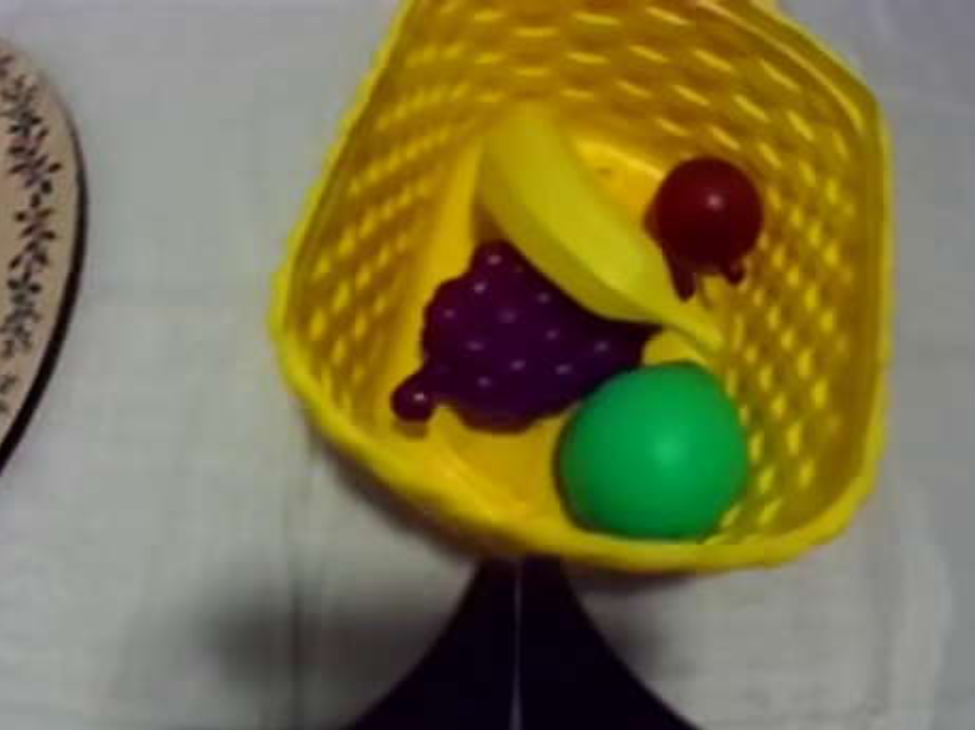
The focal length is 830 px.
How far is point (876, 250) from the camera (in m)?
0.26
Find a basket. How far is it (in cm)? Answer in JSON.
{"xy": [356, 277], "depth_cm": 26.0}
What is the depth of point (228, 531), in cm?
28.2
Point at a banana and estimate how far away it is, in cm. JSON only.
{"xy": [567, 211], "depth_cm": 26.2}
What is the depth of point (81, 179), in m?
0.31
